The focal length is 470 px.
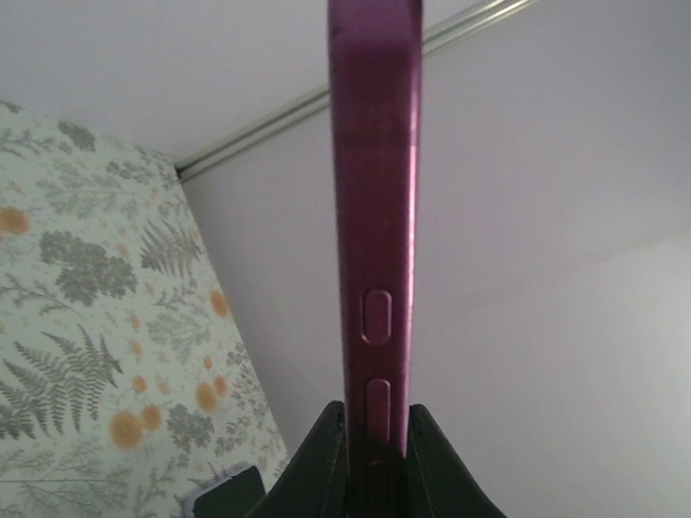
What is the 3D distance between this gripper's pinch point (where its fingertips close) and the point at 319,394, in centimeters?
74.7

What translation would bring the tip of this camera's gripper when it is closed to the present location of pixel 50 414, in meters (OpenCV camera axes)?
(-0.271, 0.105, 0.334)

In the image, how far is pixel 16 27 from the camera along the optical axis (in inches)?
17.48

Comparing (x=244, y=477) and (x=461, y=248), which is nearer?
(x=244, y=477)

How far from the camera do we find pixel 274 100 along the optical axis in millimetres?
769

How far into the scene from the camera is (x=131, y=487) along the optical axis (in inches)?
18.57

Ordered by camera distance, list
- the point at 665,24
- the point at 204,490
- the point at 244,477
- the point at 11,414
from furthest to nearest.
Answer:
1. the point at 665,24
2. the point at 244,477
3. the point at 204,490
4. the point at 11,414

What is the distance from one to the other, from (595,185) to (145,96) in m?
0.659

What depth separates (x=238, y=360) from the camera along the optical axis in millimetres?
744

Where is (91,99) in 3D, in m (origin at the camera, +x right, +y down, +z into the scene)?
(-0.313, -0.196, 0.587)

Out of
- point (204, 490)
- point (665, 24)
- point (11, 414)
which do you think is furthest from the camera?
point (665, 24)

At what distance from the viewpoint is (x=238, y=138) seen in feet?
2.716

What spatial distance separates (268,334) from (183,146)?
35.2 centimetres

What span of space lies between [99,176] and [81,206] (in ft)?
0.236

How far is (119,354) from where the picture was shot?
0.532m

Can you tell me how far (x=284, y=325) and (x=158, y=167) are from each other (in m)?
0.333

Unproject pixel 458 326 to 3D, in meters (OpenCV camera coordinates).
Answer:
(0.184, 0.110, 0.755)

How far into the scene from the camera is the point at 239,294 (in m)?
0.844

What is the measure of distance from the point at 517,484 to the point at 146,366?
58.9cm

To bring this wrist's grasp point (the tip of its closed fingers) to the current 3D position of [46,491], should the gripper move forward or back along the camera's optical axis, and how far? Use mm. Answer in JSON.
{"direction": "forward", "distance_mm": 304}

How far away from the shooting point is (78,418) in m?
0.452

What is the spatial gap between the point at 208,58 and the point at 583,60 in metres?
0.550

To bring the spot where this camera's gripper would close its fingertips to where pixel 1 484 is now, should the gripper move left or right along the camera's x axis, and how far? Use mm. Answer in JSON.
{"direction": "left", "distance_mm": 271}

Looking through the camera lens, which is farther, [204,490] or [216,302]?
[216,302]

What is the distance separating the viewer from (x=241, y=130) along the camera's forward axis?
2.678 feet

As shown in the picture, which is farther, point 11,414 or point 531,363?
point 531,363

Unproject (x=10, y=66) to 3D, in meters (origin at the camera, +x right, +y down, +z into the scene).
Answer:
(-0.340, -0.196, 0.488)
